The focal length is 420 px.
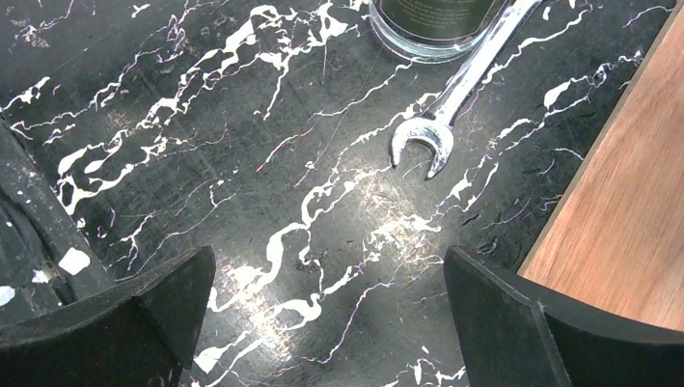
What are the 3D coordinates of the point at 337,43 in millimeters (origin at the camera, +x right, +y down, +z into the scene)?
(-4, -113, 318)

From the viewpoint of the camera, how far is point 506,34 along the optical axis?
318 mm

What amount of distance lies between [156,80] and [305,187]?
0.14m

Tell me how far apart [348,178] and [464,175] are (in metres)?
0.08

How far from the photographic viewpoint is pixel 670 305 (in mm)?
276

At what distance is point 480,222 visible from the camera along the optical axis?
0.978 ft

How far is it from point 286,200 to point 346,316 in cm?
9.2

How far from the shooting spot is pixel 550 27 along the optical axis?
319 mm

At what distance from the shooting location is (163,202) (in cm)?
30.1

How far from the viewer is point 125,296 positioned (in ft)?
0.30

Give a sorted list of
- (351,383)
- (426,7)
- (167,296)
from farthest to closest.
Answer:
(351,383), (426,7), (167,296)

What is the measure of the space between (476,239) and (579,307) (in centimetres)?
21.3

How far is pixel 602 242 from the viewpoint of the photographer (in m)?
0.28

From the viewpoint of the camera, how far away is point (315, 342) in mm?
287

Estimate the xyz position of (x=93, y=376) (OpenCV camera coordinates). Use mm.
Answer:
(-44, 33, 73)

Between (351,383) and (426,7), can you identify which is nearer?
(426,7)

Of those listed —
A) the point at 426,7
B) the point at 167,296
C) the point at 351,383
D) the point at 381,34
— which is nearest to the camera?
the point at 167,296

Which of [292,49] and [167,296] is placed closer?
[167,296]

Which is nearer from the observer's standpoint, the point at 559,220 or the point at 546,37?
the point at 559,220

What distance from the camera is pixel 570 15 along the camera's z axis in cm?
32.0

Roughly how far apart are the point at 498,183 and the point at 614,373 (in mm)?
254

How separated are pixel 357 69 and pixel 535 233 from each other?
175 mm

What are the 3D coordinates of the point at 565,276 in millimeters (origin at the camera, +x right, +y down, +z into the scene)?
(149, 55, 279)
